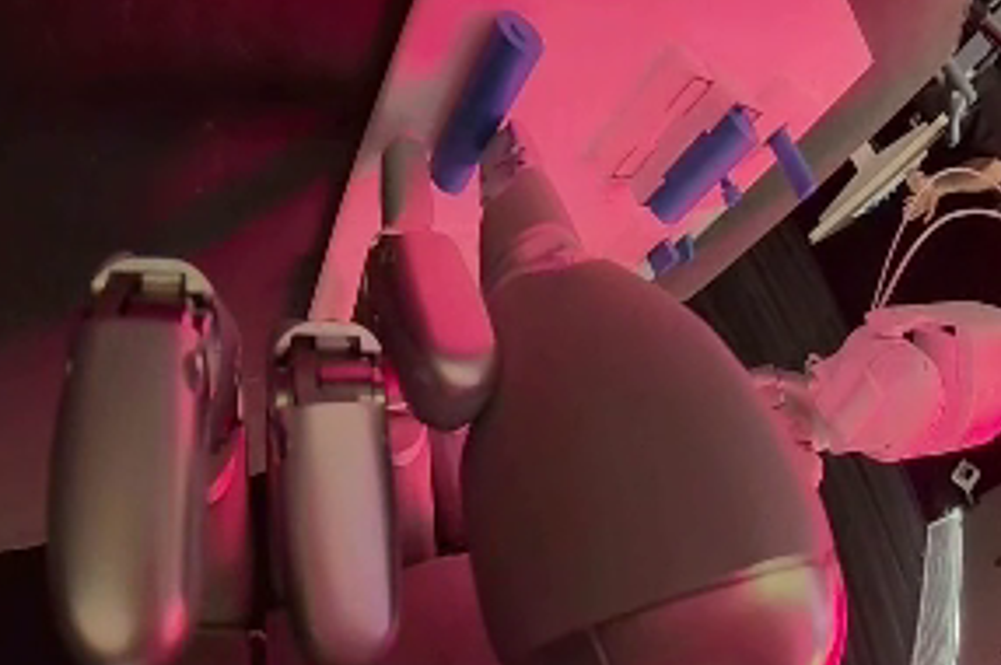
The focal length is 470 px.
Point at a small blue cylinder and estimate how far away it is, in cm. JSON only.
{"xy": [509, 50], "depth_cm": 11.2}
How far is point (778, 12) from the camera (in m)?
0.18
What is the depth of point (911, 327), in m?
0.32
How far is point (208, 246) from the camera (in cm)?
13.5
